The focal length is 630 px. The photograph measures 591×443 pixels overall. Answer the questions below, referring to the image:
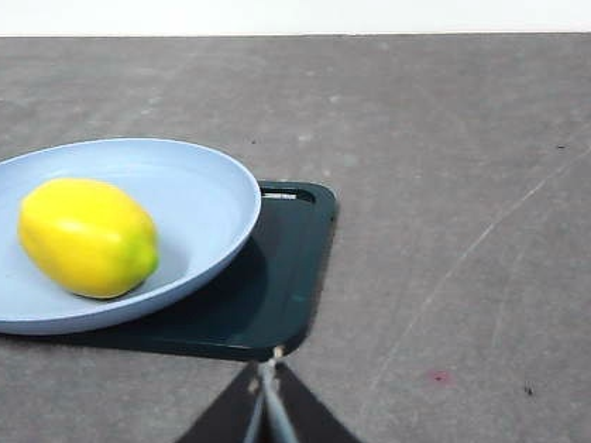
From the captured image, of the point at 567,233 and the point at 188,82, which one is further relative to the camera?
the point at 188,82

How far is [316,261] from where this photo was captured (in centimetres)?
35.1

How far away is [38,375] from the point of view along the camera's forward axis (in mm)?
291

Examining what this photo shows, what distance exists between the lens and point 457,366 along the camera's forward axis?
29.0 centimetres

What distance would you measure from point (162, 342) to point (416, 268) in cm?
14.5

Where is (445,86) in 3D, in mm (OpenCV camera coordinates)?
(134, -121, 588)

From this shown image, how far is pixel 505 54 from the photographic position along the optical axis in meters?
0.66

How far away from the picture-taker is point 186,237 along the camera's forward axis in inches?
14.65

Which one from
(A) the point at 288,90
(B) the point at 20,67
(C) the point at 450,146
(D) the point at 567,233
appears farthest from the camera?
(B) the point at 20,67

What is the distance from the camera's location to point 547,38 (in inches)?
27.23

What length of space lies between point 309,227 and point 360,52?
1.163 feet

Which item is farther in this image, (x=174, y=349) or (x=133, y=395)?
(x=174, y=349)

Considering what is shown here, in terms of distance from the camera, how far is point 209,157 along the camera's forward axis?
41.4 cm

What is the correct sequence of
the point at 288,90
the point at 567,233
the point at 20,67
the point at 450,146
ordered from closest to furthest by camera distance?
the point at 567,233
the point at 450,146
the point at 288,90
the point at 20,67

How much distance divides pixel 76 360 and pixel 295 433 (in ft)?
0.76

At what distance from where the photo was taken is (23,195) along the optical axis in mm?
411

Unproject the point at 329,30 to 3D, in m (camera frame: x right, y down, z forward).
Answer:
(0.038, -0.218, 0.743)

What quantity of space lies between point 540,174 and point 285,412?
0.38 meters

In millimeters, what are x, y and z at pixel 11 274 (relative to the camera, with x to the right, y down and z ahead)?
(-158, 30, 349)

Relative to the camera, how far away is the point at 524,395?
274mm

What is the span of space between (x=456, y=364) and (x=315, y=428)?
0.21 metres

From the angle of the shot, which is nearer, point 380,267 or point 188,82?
point 380,267

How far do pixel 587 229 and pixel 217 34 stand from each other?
515 millimetres
